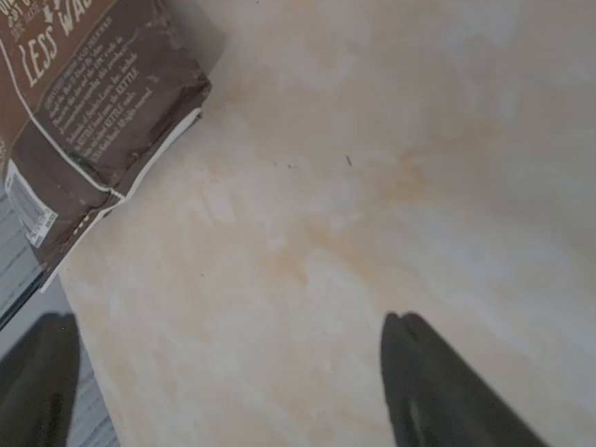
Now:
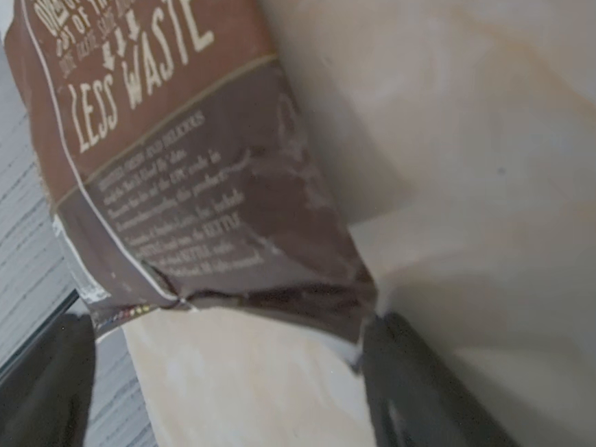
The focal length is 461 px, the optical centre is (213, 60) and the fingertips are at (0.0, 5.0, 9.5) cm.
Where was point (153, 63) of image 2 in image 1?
[79, 1]
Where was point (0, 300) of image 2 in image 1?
out of view
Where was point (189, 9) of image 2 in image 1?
out of view
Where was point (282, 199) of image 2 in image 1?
[158, 47]
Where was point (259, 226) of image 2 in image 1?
[147, 69]
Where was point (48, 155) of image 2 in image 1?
[3, 107]
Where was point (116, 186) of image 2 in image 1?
[59, 95]
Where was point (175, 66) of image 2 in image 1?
out of view
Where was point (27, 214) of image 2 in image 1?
out of view
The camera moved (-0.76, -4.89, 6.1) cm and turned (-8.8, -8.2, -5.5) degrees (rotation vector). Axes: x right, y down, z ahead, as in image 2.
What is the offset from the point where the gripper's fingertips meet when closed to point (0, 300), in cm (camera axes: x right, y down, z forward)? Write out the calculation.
In image 1: out of view, so can't triangulate
Depth ≈ 27.4 cm
Right of the camera ≈ -12.7 cm
Down from the camera ≈ 13.4 cm
Offset = (right, down, depth) - fingertips = (-12.7, 13.4, 27.4) - (0.0, 5.0, 9.5) = (-12.7, 8.4, 17.9) cm
Between the fingers? no
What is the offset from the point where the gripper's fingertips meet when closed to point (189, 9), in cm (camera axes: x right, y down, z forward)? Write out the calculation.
In image 1: out of view, so can't triangulate
Depth ≈ 9.9 cm
Right of the camera = (x - centre x) · depth / focal length = (189 - 213) · 9.9 / 461 = -0.5 cm
Down from the camera = (y - centre y) · depth / focal length = (9 - 60) · 9.9 / 461 = -1.1 cm
Offset = (right, down, depth) - fingertips = (-0.5, -1.1, 9.9) - (0.0, 5.0, 9.5) = (-0.5, -6.1, 0.4) cm
Between the fingers? no
